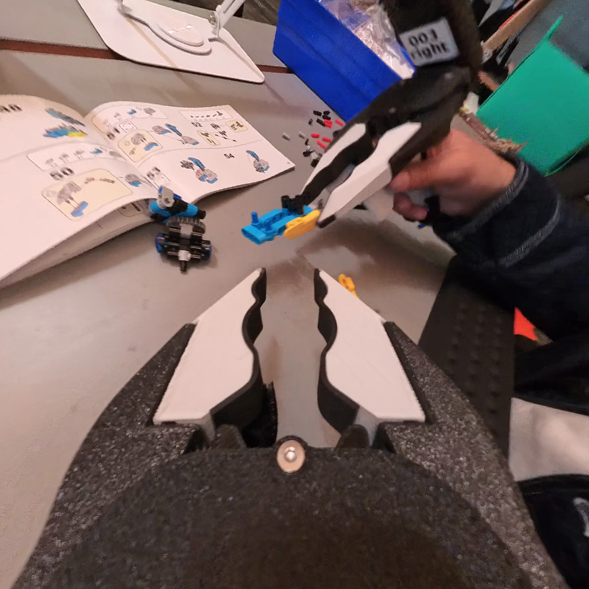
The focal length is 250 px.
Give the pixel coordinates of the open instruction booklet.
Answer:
(126, 153)

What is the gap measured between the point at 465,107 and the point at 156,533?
1.491 metres

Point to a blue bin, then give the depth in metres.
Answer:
(325, 59), 0.438 metres

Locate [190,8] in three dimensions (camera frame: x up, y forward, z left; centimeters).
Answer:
(49.8, 43.3, 18.2)

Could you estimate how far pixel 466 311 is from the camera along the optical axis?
0.300m

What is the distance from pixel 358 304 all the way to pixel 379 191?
0.479 feet

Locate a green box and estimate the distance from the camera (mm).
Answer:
[539,105], 945 mm

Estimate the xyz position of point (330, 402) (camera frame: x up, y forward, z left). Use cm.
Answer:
(-3.2, 7.4, -1.0)

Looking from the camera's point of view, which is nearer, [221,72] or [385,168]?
[385,168]

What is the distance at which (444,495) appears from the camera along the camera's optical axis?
46 mm

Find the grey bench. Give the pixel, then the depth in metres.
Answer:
(94, 335), 0.155 metres

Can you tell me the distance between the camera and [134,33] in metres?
0.323

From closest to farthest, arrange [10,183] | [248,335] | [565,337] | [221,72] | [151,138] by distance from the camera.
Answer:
[248,335], [10,183], [151,138], [565,337], [221,72]

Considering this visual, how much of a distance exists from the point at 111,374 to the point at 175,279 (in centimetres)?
7.6

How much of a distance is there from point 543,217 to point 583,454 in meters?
0.209

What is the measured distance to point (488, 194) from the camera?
0.236 meters

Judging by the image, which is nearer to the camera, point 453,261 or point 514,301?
point 514,301

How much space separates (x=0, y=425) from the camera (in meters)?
0.122

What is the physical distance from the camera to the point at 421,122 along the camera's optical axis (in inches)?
7.33

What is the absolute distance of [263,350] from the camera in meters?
0.195

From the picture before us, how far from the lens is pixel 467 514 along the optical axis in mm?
44
